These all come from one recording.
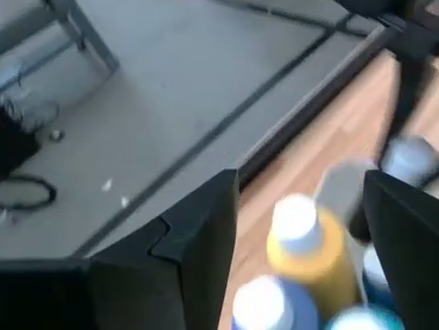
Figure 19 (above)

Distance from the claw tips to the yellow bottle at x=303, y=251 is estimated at 0.121 meters.
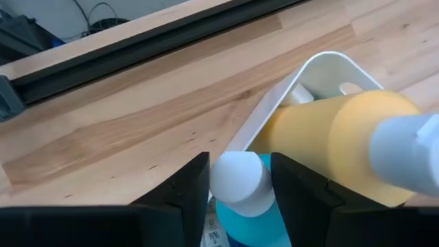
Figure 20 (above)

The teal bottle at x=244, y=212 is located 0.023 meters from the end effector's fingertips.
